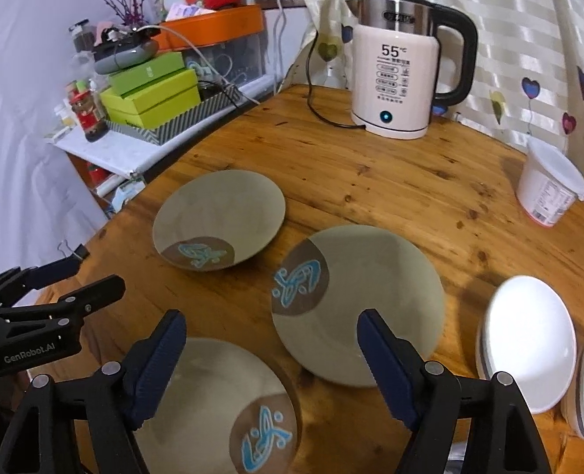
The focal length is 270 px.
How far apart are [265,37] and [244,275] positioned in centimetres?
65.9

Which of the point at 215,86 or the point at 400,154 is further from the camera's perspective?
the point at 215,86

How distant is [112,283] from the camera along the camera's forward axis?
0.501ft

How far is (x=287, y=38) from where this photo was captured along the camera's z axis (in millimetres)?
566

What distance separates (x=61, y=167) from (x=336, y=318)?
3.709 feet

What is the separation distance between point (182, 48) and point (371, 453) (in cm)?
76.0

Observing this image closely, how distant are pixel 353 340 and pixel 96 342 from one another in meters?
0.249

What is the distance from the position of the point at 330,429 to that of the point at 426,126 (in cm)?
45.7

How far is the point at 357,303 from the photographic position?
218 mm

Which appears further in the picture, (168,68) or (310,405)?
(168,68)

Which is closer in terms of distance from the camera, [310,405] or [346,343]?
[310,405]

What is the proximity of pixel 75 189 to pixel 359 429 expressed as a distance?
121.4cm

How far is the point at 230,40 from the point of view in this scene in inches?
18.79

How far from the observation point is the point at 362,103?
0.390m

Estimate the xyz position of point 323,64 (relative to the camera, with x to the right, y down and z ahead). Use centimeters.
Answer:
(8.7, -42.6, 56.8)

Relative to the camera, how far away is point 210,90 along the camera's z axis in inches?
20.11

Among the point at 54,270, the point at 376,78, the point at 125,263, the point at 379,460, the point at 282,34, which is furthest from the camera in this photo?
the point at 282,34

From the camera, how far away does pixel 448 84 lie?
38.4 centimetres

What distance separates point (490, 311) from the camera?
14.8 centimetres

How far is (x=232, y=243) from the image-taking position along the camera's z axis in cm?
26.3

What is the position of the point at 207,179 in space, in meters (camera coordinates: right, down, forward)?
(-0.105, -0.074, 0.323)

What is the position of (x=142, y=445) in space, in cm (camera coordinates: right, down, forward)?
(-11.5, 16.8, 14.1)

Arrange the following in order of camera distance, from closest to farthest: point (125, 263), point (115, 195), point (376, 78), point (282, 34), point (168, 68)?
point (125, 263) → point (376, 78) → point (168, 68) → point (282, 34) → point (115, 195)
